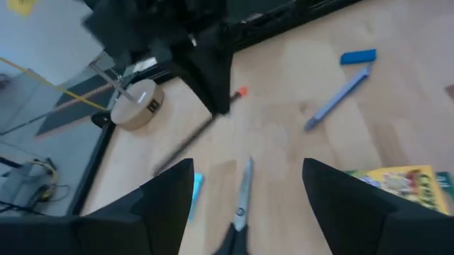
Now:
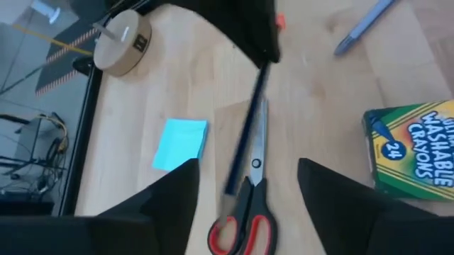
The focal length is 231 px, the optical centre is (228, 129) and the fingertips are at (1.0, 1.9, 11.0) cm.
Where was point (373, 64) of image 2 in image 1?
[330, 140]
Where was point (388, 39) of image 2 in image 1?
[341, 122]
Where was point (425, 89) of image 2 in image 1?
[366, 161]
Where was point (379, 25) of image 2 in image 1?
[335, 111]
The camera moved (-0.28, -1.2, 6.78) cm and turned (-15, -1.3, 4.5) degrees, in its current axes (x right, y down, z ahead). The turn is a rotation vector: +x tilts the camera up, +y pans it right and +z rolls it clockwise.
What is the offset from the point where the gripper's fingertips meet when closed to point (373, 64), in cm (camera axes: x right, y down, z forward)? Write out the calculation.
Match in image 1: (330, 140)
Lens distortion: small
Without the rotation = (330, 140) rotated by (15, 1.3, -4.5) degrees = (337, 70)
Shift in x = 337 - 373 = -36 px
Pixels from centre = 337 - 228 = 109 px
Depth = (focal length × move right - pixels from centre × move ahead) / shift = (231 × (-0.28) - 109 × 6.78) / (-36) = (-64.68 - 739.02) / (-36) = -803.7 / (-36) = 22.3 cm
Right of the camera ≈ 14.2 cm
Down from the camera ≈ -6.4 cm
Offset = (right, down, depth) - fingertips = (14.2, -6.4, 22.3) - (1.0, 1.9, 11.0) = (13.2, -8.3, 11.3) cm
Between the fingers? no
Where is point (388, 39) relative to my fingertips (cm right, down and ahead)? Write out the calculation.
Match in image 1: (341, 122)
Lens distortion: small
Without the rotation = (341, 122) rotated by (15, 1.3, -4.5) degrees = (350, 49)
Shift in x = 350 - 388 = -38 px
Pixels from centre = 350 - 228 = 122 px
Depth = (focal length × move right - pixels from centre × move ahead) / shift = (231 × (-0.28) - 122 × 6.78) / (-38) = (-64.68 - 827.16) / (-38) = -891.84 / (-38) = 23.5 cm
Right of the camera ≈ 16.5 cm
Down from the camera ≈ -9.4 cm
Offset = (right, down, depth) - fingertips = (16.5, -9.4, 23.5) - (1.0, 1.9, 11.0) = (15.5, -11.3, 12.5) cm
Between the fingers? no
